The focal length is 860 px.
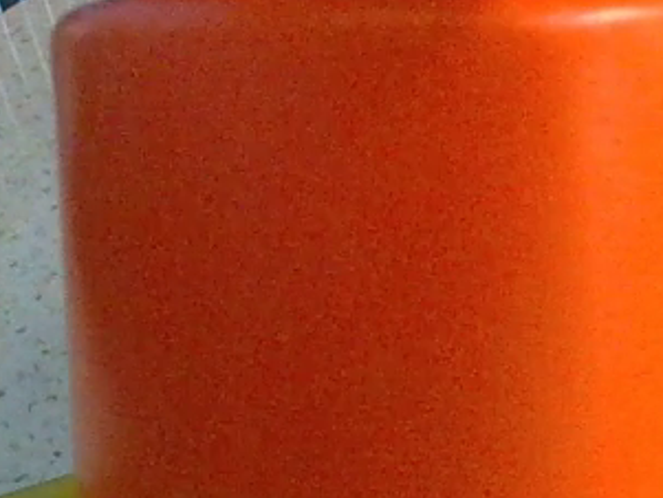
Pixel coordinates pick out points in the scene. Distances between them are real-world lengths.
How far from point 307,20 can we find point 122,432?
1.11 inches

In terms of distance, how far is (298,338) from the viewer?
48mm

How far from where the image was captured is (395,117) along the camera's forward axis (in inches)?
1.73

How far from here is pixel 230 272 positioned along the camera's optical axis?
0.159ft

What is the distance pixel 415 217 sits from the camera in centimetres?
4.5

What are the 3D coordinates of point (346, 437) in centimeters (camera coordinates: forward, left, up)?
(4.8, -0.1, -1.0)

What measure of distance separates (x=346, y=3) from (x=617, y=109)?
1.5 centimetres

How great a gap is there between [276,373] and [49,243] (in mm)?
307

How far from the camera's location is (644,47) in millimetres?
43

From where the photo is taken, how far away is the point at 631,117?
43 mm

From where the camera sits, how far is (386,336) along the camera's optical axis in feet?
0.152

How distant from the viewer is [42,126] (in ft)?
1.342

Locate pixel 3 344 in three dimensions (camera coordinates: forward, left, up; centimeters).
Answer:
(29.7, 10.7, -3.1)

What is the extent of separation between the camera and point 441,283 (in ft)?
0.149

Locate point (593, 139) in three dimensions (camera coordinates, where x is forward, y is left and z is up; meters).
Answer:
(0.043, -0.014, 0.006)
